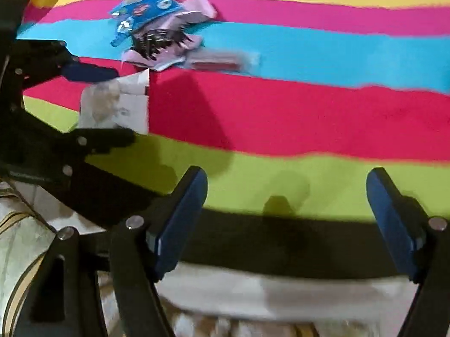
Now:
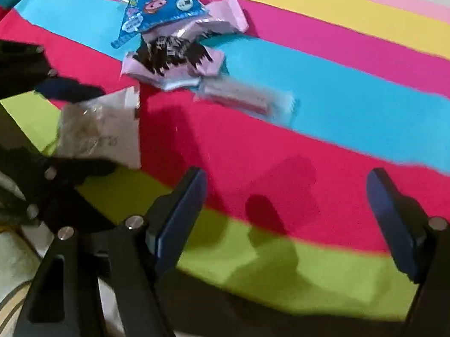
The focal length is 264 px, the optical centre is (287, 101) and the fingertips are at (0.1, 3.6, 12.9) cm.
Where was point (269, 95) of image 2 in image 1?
[239, 56]
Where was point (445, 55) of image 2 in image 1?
[382, 5]
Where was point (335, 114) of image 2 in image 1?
[293, 61]
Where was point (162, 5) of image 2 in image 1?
[147, 8]
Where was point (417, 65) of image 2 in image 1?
[358, 17]
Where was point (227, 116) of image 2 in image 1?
[210, 77]
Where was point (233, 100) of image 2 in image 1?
[211, 63]
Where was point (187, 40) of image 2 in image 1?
[170, 30]
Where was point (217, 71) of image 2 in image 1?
[197, 46]
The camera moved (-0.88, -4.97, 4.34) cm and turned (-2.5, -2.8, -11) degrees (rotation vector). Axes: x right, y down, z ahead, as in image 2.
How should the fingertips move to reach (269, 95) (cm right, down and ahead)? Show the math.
In image 1: (239, 56)
Lens distortion: small
Without the rotation = (239, 56) rotated by (2.5, 2.8, 11) degrees = (262, 37)
Parallax in y = 37 - 95 = -58 px
Pixels from centre = 37 - 101 = -64 px
Depth = (focal length * move down - pixels from centre * move ahead) / parallax = (264 * (-4.97) - (-64) * 4.34) / (-58) = (-1312.08 - (-277.76)) / (-58) = -1034.32 / (-58) = 17.8 cm
Right of the camera = (x - centre x) * depth / focal length = (269 - 287) * 17.8 / 264 = -1.2 cm
Down from the camera = (y - centre y) * depth / focal length = (95 - 101) * 17.8 / 264 = -0.4 cm
From the fingertips = (right, down, depth) - fingertips = (-1.2, -0.4, 17.8) - (0.1, 3.6, 12.9) = (-1.3, -4.0, 4.9) cm
Between the fingers? no
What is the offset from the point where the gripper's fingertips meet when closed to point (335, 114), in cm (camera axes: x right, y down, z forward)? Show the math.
In image 1: (293, 61)
Lens distortion: small
Without the rotation = (293, 61) rotated by (2.5, 2.8, 11) degrees = (315, 52)
Parallax in y = 52 - 114 = -62 px
Pixels from centre = 52 - 101 = -49 px
Depth = (focal length * move down - pixels from centre * move ahead) / parallax = (264 * (-4.97) - (-49) * 4.34) / (-62) = (-1312.08 - (-212.66)) / (-62) = -1099.42 / (-62) = 17.7 cm
Right of the camera = (x - centre x) * depth / focal length = (335 - 287) * 17.7 / 264 = 3.2 cm
Down from the camera = (y - centre y) * depth / focal length = (114 - 101) * 17.7 / 264 = 0.9 cm
From the fingertips = (right, down, depth) - fingertips = (3.2, 0.9, 17.7) - (0.1, 3.6, 12.9) = (3.1, -2.7, 4.8) cm
Between the fingers? no
